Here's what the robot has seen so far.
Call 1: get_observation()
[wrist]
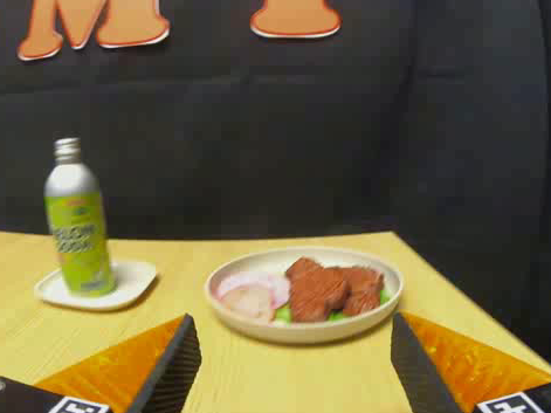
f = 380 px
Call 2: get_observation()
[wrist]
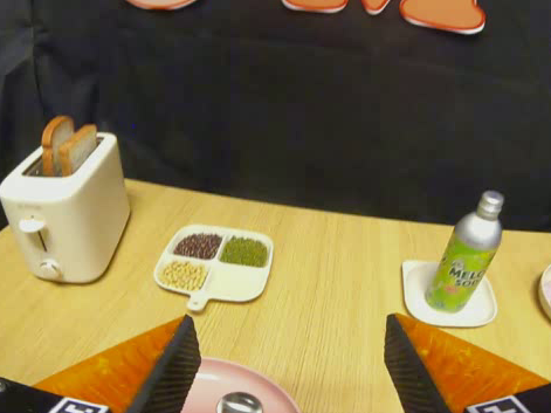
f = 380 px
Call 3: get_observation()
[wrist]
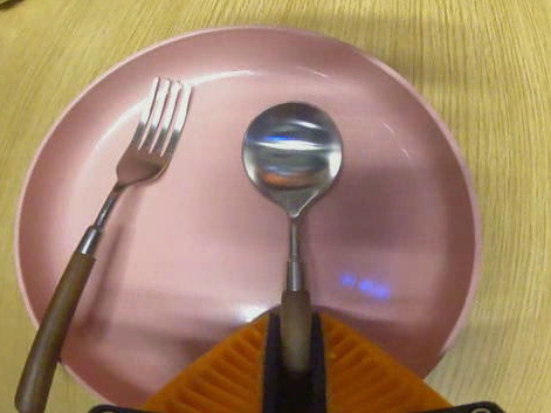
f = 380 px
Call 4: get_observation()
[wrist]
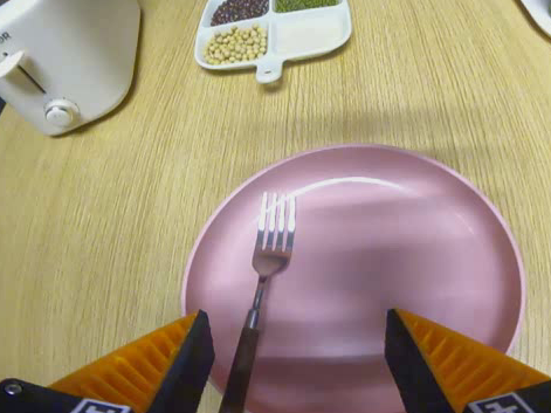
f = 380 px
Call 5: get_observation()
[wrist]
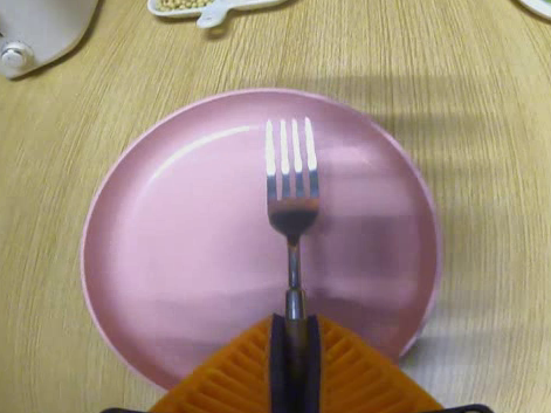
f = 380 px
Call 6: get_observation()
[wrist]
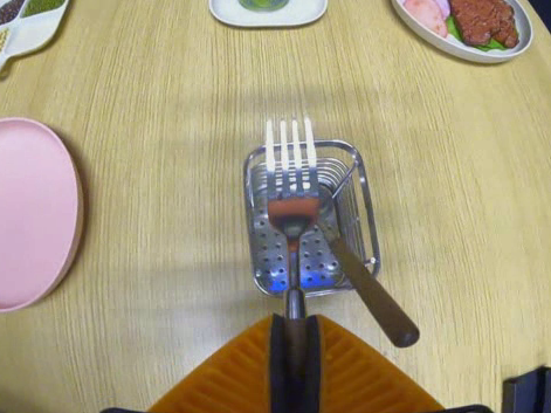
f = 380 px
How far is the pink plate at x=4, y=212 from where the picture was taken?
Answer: Approximately 0.311 metres.
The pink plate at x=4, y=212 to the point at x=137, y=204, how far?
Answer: It's about 0.148 metres.
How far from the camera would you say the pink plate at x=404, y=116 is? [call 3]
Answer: 0.157 metres or so.
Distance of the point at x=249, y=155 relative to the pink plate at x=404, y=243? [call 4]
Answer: About 0.144 metres.
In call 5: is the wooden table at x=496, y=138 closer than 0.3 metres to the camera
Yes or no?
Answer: Yes.
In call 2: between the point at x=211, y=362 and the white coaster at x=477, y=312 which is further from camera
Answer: The white coaster at x=477, y=312 is more distant.
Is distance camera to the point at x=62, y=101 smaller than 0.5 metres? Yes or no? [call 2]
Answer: No.
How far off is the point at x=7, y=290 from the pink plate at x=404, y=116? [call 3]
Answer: Roughly 0.238 metres.
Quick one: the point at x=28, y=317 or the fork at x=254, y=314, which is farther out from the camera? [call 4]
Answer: The more distant is the point at x=28, y=317.
